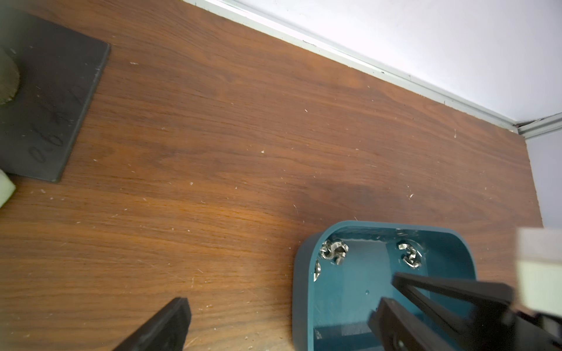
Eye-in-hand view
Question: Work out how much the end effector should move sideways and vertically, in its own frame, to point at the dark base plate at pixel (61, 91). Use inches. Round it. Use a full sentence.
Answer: In the end effector's frame, pointing the fingers straight at the dark base plate at pixel (61, 91) calls for a shift of 8in to the left and 3in up.

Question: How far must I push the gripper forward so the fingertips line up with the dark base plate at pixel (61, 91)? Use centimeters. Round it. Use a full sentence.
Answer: The forward distance from the fingertips along the gripper's axis to the dark base plate at pixel (61, 91) is 15cm.

